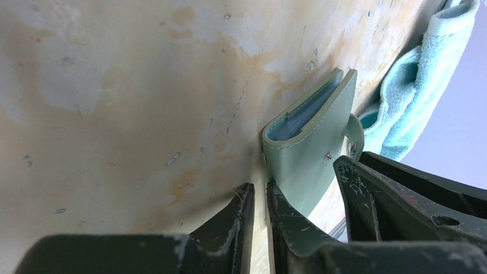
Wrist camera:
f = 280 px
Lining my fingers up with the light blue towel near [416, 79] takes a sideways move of 17.0cm right.
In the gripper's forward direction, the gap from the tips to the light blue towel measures 16.6cm.
